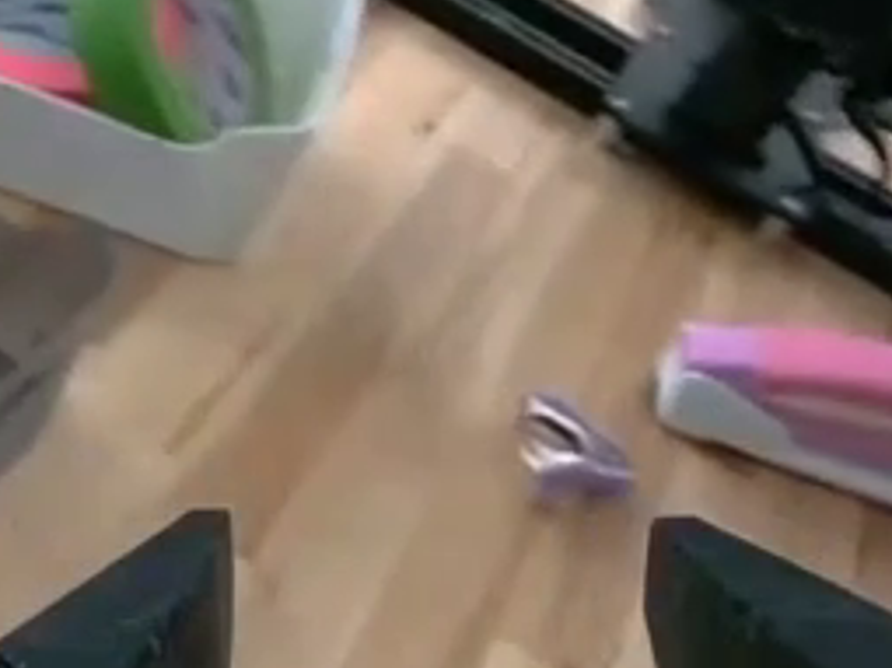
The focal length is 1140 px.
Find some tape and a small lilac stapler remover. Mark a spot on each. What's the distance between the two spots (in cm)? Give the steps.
Tape: pixel (103, 8), depth ≈ 41.6 cm
Small lilac stapler remover: pixel (571, 449), depth ≈ 47.1 cm
Difference in the image plane ≈ 24.7 cm
Depth difference = 47.1 − 41.6 = 5.5 cm
Total distance = √(difference in the image plane² + depth difference²) = √(24.7² + 5.5²) = 25.3 cm
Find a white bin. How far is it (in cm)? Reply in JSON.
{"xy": [152, 176], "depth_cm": 44.4}
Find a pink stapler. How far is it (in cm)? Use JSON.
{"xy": [886, 407], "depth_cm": 48.5}
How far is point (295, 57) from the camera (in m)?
0.523
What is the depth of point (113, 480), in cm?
40.1
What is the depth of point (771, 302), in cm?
60.7
